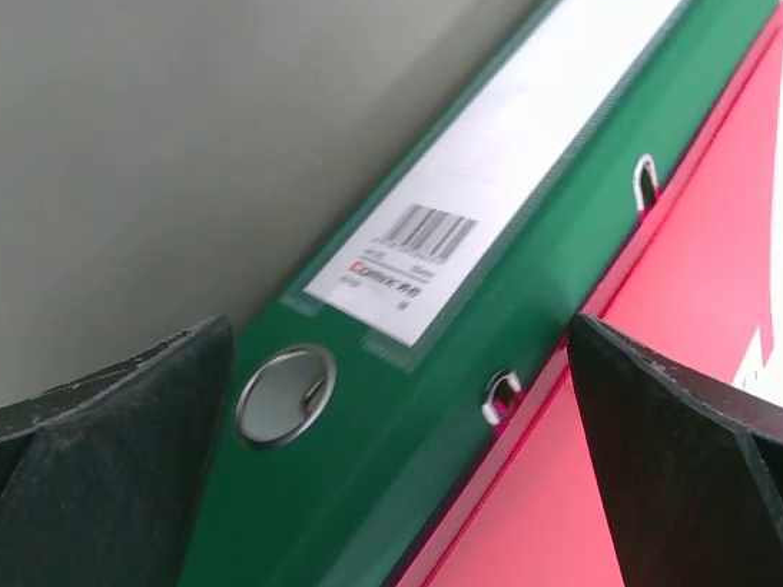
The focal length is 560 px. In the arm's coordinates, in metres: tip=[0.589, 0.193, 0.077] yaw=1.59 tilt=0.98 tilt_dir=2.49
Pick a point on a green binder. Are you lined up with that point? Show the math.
Green binder: pixel (437, 301)
Where the gripper would land if lowered straight down: (399, 325)
Error right in the picture ≈ -0.009 m, after correcting for the viewing angle (in raw pixels, the point is right of the landing spot)
Error up in the picture ≈ 0.012 m
Picture right, in the arm's axes = (cos(yaw), sin(yaw)) = (cos(1.59), sin(1.59)) = (-0.019, 1.000)
Picture up, in the arm's axes = (-sin(yaw), cos(yaw)) = (-1.000, -0.019)
Move = error right × picture right + error up × picture up = -0.009 × (-0.019, 1.000) + 0.012 × (-1.000, -0.019) = (-0.012, -0.009) m
New position = tip + move = (0.589, 0.193) + (-0.012, -0.009) = (0.577, 0.184) m
Length of the move = √((-0.012)² + (-0.009)²) = 0.015 m
Lined up (within 0.02 m)? 0.015 < 0.02, so yes
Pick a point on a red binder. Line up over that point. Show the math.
Red binder: pixel (686, 288)
Where the gripper would land if lowered straight down: (399, 325)
Error right in the picture ≈ 0.087 m
Error up in the picture ≈ 0.003 m
Picture right, in the arm's axes = (cos(yaw), sin(yaw)) = (cos(1.59), sin(1.59)) = (-0.019, 1.000)
Picture up, in the arm's axes = (-sin(yaw), cos(yaw)) = (-1.000, -0.019)
Move = error right × picture right + error up × picture up = 0.087 × (-0.019, 1.000) + 0.003 × (-1.000, -0.019) = (-0.005, 0.087) m
New position = tip + move = (0.589, 0.193) + (-0.005, 0.087) = (0.584, 0.280) m
Length of the move = √((-0.005)² + 0.087²) = 0.087 m
Already lined up (within 0.02 m)? 0.087 ≥ 0.02, so no
